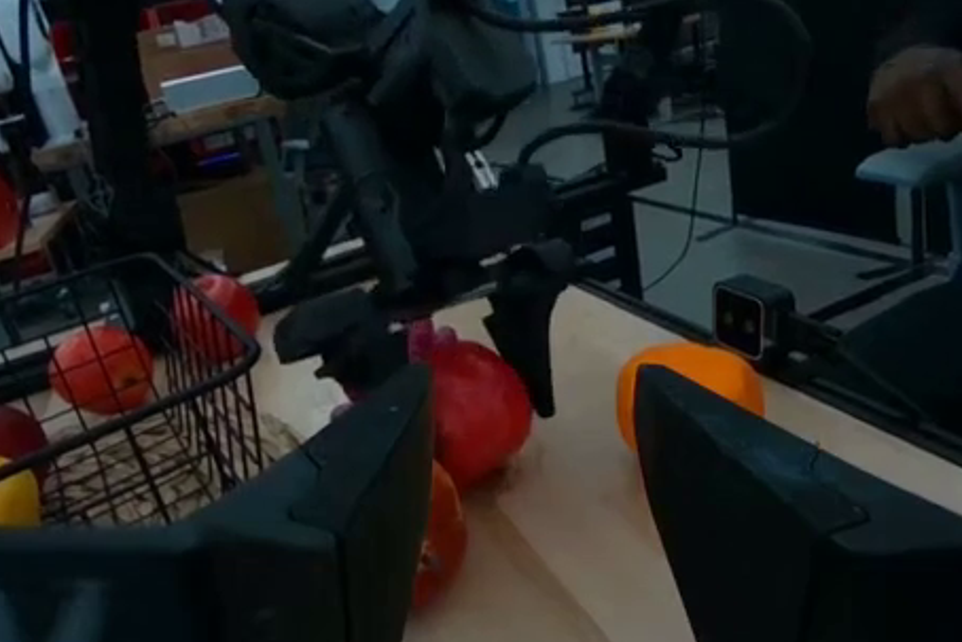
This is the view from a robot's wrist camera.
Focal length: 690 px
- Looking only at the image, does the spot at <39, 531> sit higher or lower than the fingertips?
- In the image, the spot at <39, 531> appears lower than the fingertips.
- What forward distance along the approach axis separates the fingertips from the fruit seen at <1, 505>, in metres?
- Only counting the approach direction, the fruit seen at <1, 505> is forward of the fingertip plane by 0.197 metres.
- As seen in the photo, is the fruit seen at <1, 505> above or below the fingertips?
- In the photo, the fruit seen at <1, 505> is below the fingertips.
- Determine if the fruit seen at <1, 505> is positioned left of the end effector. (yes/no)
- Yes.
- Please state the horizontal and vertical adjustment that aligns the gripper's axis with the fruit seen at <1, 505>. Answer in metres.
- Aligning the claw with the fruit seen at <1, 505> in the end effector's frame takes 0.264 metres left and 0.176 metres down.
